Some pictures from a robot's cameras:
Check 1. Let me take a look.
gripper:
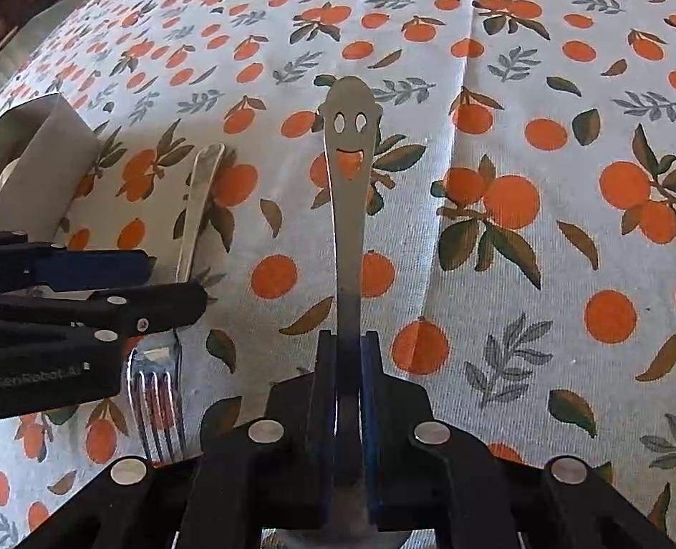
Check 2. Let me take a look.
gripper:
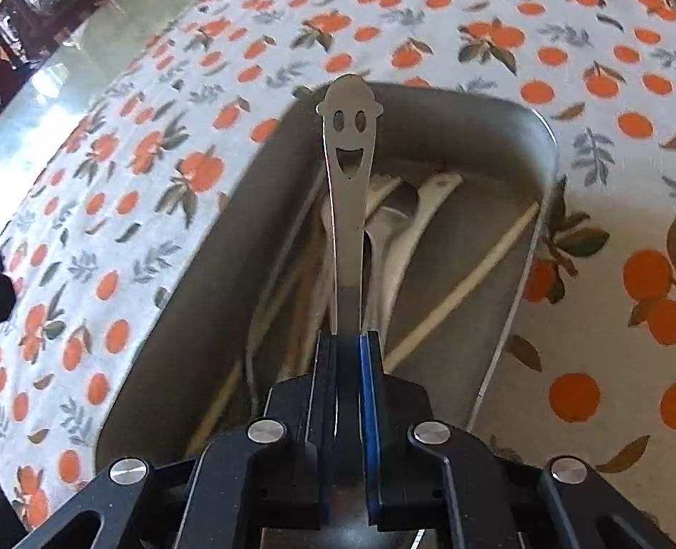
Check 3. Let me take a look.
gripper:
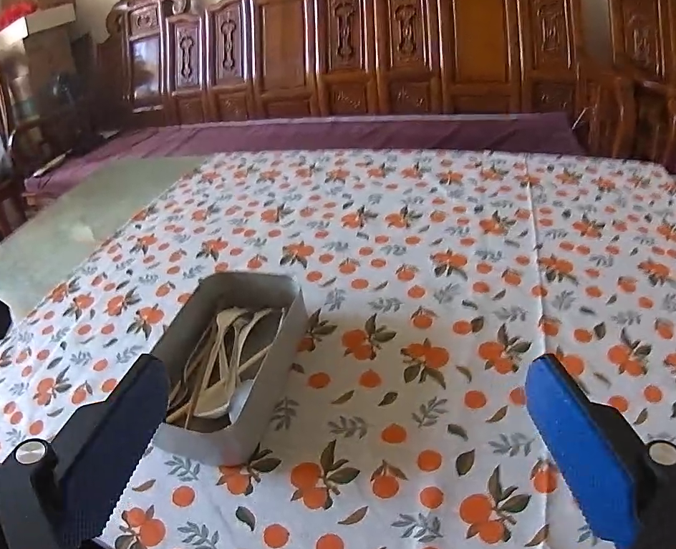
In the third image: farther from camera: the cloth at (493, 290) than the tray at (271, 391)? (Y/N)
Y.

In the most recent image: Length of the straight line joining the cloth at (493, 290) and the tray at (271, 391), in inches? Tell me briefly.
Roughly 10.7 inches.

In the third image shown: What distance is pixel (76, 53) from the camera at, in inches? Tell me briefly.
Approximately 69.3 inches.

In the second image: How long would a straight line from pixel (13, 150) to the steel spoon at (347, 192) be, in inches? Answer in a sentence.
The distance is about 21.5 inches.

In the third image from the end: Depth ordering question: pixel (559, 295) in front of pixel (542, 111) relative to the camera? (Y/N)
Y.

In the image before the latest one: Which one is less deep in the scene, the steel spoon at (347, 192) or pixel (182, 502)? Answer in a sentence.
It looks like pixel (182, 502) is nearer.

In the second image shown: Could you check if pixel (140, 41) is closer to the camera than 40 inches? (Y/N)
Y.

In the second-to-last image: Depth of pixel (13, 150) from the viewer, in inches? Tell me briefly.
Roughly 17.5 inches.

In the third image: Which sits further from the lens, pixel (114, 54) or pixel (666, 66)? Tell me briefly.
Farther: pixel (114, 54)

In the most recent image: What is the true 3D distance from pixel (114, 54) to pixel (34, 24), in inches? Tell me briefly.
Somewhere around 18.1 inches.

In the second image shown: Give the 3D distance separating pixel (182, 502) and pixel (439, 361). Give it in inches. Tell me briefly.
Close to 5.0 inches.

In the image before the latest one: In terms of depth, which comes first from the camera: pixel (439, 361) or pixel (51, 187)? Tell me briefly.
Should be pixel (439, 361).

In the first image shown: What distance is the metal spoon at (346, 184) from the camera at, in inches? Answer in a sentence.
I'd estimate 5.0 inches.

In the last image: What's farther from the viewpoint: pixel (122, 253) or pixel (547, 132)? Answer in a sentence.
It would be pixel (547, 132).

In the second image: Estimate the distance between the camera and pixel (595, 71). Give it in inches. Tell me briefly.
Estimated at 8.5 inches.

